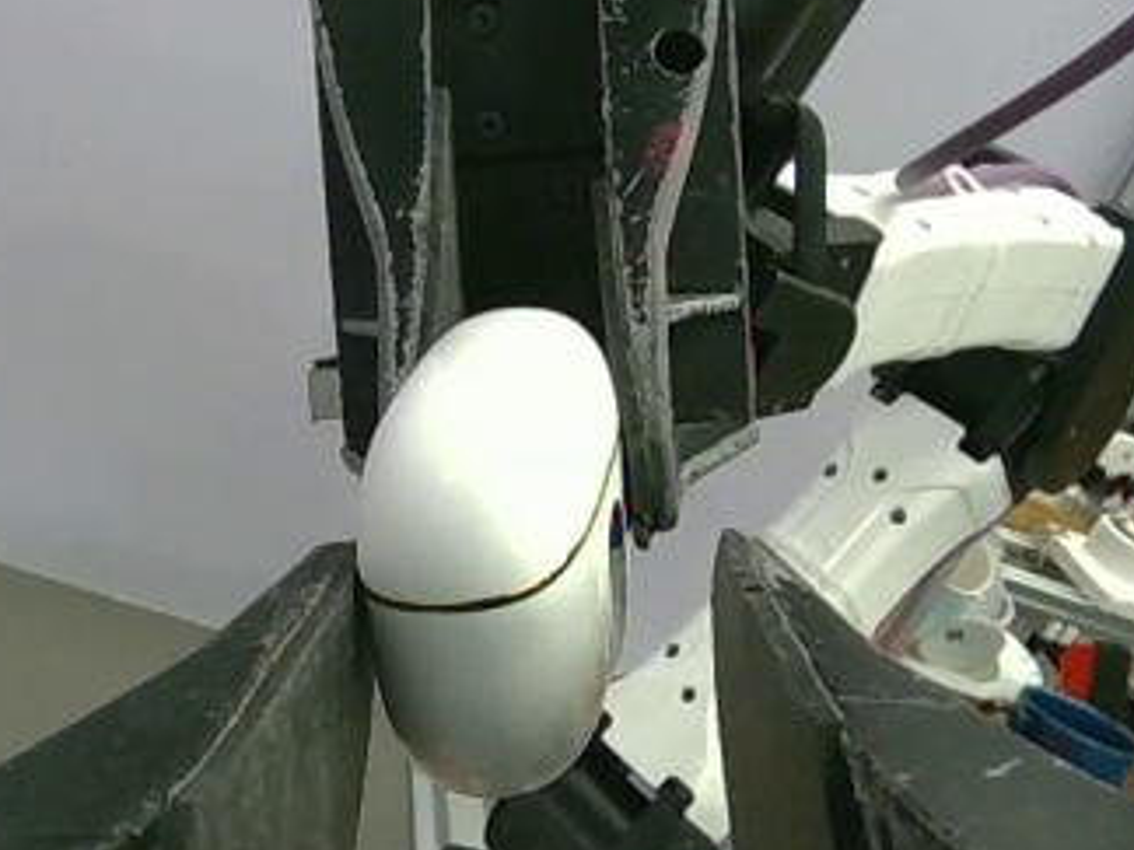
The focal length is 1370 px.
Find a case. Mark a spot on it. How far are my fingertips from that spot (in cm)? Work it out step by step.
Where the fingertips would meet: at (537, 570), depth ≈ 14.9 cm
Case: at (495, 550), depth ≈ 12.9 cm
Forward = object depth - fingertip depth = 12.9 - 14.9 = -2.0 cm
Right of the fingertips ≈ -0.4 cm
Down from the fingertips ≈ -0.4 cm
Total distance = √(forward² + right² + down²) = √((-2.0)² + (-0.4)² + (-0.4)²) = 2.1 cm
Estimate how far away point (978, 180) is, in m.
0.501
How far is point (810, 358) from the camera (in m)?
0.367
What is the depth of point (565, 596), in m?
0.131
